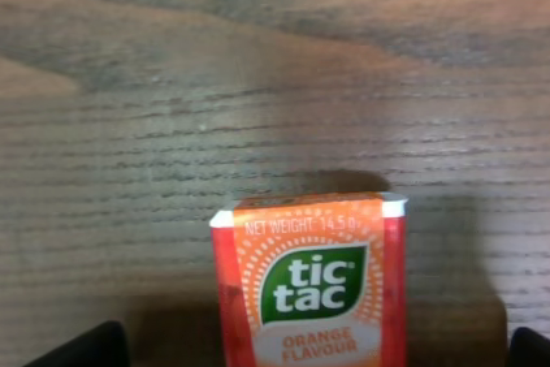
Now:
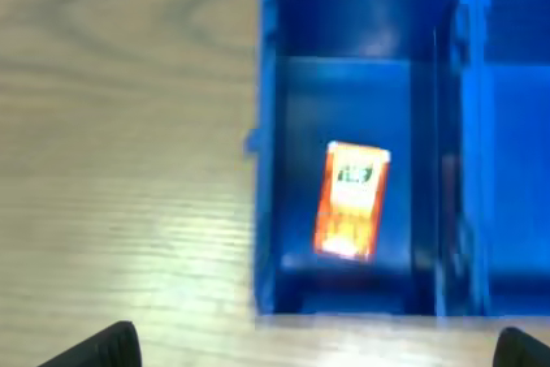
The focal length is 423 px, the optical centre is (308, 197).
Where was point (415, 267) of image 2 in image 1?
out of view
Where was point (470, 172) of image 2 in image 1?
out of view
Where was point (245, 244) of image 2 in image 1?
out of view
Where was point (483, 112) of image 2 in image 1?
out of view
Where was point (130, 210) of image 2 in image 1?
out of view
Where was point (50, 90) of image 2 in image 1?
out of view
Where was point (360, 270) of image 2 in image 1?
out of view
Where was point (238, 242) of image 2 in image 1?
out of view
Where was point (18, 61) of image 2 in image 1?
out of view
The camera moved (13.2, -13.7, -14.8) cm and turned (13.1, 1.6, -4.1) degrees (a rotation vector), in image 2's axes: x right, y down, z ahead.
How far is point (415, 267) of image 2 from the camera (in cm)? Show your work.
In image 1: out of view, so can't triangulate
Estimated depth ≈ 25.2 cm
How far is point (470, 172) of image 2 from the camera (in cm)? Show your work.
In image 1: out of view, so can't triangulate
Estimated depth ≈ 18.2 cm
